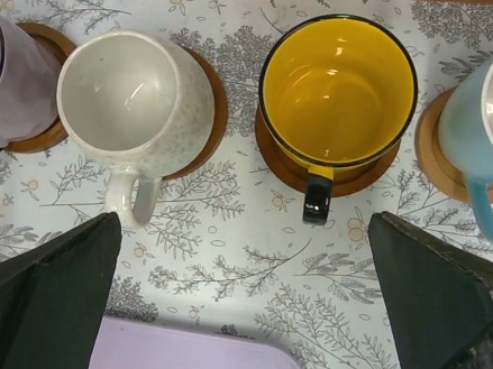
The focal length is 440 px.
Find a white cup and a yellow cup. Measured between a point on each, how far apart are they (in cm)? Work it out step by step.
White cup: at (136, 104), depth ≈ 33.7 cm
Yellow cup: at (338, 79), depth ≈ 32.8 cm
Offset across the image ≈ 15.4 cm
Depth offset = 33.7 - 32.8 = 0.9 cm
Straight-line distance = √(offset across the image² + depth offset²) = √(15.4² + 0.9²) = 15.4 cm
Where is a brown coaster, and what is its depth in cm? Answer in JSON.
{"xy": [436, 166], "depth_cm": 32.1}
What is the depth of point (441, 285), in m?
0.095
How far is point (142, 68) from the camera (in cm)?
31.8
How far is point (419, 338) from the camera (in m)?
0.108
